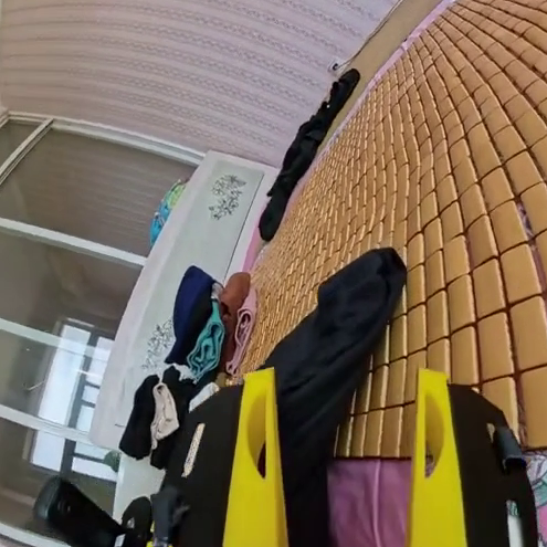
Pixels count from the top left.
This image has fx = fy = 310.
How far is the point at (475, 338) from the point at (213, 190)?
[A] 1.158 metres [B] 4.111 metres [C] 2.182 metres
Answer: C
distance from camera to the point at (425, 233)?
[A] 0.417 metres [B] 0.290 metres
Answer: B
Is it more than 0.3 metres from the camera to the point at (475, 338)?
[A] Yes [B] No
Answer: B
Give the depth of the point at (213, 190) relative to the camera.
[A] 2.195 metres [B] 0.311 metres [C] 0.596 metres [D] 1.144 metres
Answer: A
